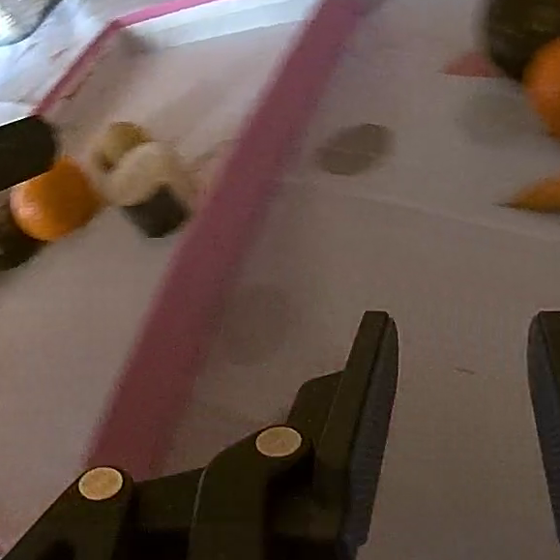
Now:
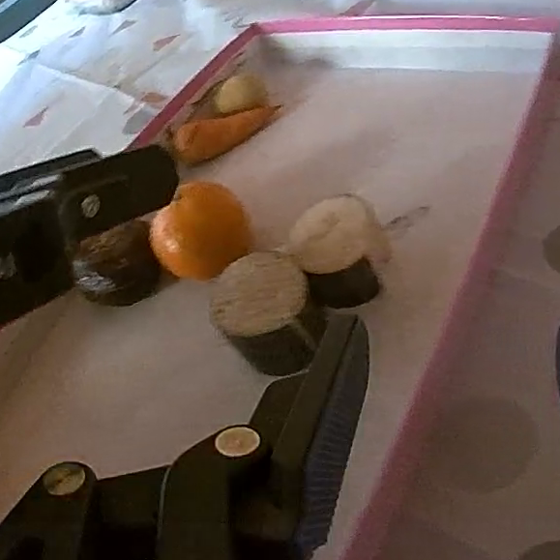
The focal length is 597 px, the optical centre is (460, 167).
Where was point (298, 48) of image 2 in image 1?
[150, 34]
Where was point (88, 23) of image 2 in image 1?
[1, 54]
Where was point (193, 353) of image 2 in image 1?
[57, 293]
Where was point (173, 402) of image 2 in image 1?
[41, 334]
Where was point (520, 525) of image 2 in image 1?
[277, 392]
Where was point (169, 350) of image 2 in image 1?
[41, 295]
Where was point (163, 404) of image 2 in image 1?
[35, 337]
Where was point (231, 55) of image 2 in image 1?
[96, 51]
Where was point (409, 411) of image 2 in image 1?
[162, 287]
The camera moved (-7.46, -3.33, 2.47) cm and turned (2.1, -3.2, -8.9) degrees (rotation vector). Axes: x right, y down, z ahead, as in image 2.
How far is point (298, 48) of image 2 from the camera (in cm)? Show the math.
In image 1: (150, 34)
Lens distortion: too large to triangulate
Depth by eye ~ 33.8 cm
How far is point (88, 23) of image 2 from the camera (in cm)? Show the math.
In image 1: (1, 54)
Lens distortion: too large to triangulate
Depth by eye ~ 52.7 cm
